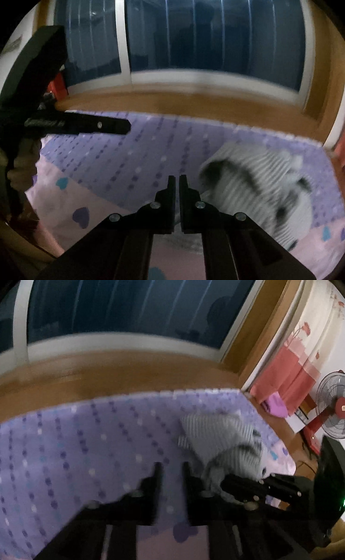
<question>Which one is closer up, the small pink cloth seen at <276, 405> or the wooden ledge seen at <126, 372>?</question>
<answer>The wooden ledge sits closer.</answer>
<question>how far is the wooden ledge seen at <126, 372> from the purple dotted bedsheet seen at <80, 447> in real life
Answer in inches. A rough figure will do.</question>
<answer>That's roughly 7 in.</answer>
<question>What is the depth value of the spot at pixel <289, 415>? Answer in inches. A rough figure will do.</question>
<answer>Its depth is about 28 in.</answer>
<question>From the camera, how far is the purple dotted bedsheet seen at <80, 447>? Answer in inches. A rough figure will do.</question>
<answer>Depth: 8 in.</answer>
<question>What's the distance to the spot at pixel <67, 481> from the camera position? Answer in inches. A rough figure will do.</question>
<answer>Estimated at 6 in.</answer>
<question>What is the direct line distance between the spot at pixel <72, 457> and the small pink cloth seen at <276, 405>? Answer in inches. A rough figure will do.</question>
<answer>Looks like 34 in.</answer>
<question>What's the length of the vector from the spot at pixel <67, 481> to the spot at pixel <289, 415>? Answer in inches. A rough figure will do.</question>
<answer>Around 43 in.</answer>
